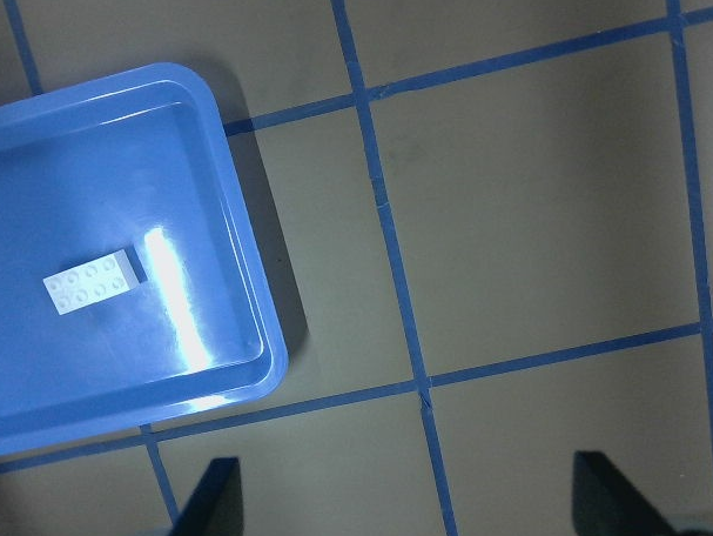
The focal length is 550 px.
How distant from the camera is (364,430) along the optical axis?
0.48 m

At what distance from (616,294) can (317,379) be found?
257 mm

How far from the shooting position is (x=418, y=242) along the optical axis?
0.44 m

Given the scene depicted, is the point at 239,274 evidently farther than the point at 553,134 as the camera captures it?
Yes

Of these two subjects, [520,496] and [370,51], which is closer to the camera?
[370,51]

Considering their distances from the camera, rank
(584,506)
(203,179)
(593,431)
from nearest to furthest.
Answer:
(584,506), (203,179), (593,431)

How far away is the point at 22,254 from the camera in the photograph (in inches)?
17.89

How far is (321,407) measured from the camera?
0.47 m

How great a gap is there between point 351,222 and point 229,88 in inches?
5.49

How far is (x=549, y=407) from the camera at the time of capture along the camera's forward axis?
465 millimetres

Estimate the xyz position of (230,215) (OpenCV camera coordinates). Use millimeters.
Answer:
(-100, -42, 435)

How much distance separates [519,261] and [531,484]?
0.667 ft

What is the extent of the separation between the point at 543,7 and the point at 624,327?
26.0 centimetres

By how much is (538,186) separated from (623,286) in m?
0.11

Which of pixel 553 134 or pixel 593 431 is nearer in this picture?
pixel 553 134

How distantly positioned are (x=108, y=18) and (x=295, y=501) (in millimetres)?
429

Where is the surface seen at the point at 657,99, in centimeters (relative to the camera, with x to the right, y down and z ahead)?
(22.8, -12.8, 41.1)

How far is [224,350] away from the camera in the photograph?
464mm

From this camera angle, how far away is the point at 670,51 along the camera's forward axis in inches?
15.89

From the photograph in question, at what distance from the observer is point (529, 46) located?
0.41m

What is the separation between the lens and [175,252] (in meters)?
0.45

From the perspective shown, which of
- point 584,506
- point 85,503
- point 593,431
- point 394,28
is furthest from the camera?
point 85,503

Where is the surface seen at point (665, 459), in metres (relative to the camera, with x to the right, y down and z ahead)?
(0.270, 0.167, 0.472)
